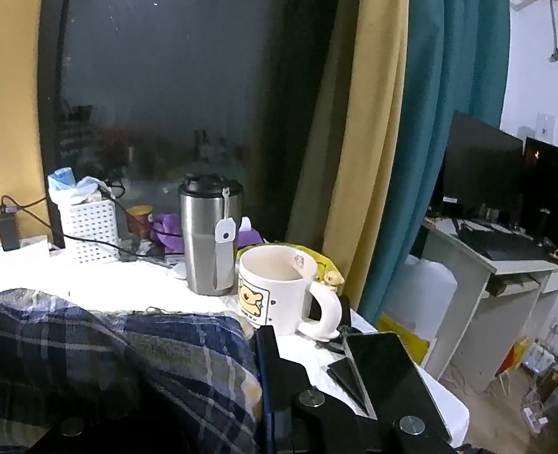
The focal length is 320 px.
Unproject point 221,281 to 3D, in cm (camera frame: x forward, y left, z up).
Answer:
(42.7, 7.7, -7.4)

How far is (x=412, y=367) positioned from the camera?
31.9 centimetres

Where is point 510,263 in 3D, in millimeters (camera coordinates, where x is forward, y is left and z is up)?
(798, -715, -90)

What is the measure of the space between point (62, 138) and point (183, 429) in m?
0.599

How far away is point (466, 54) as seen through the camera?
0.864 m

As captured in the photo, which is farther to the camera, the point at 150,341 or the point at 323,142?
the point at 323,142

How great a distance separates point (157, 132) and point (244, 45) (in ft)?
0.865

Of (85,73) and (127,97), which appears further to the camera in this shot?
(127,97)

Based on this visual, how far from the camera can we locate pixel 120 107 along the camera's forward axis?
53.2 cm

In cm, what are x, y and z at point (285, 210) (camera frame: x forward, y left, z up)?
(81.3, -1.7, 4.1)

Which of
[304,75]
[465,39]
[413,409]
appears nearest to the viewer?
[413,409]

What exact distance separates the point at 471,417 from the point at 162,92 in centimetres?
162.8

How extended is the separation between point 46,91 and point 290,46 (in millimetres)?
519

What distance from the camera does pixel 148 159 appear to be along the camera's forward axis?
0.604 meters

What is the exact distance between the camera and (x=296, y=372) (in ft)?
0.300

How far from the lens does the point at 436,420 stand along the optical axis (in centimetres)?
25.1

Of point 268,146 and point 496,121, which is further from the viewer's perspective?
point 496,121

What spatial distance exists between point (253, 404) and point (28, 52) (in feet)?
1.924

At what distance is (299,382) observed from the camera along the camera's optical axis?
0.087 metres

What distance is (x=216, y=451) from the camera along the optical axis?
61 millimetres

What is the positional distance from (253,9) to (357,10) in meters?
0.232

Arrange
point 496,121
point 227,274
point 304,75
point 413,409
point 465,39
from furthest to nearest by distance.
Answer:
point 496,121 > point 465,39 > point 304,75 > point 227,274 > point 413,409

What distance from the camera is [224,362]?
7.9cm
